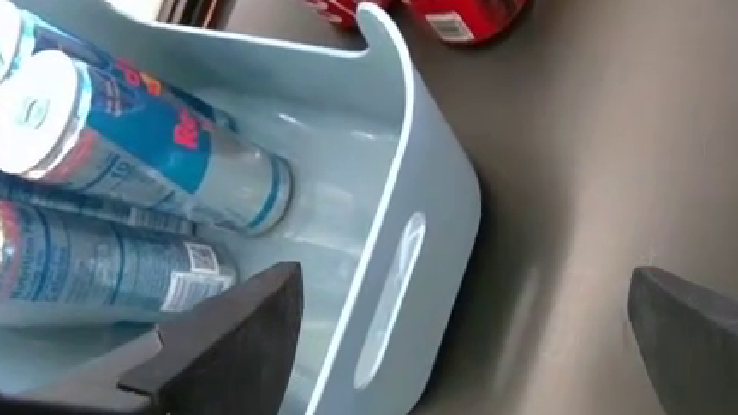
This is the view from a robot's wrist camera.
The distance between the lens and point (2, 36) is 10 in.
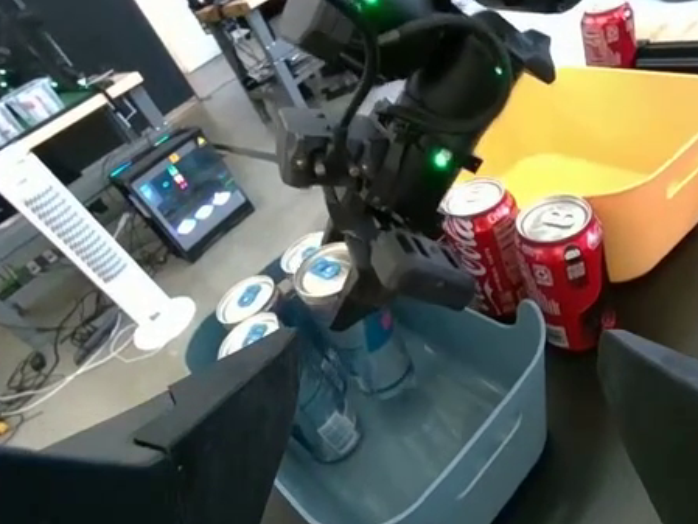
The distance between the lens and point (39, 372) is 104 in.
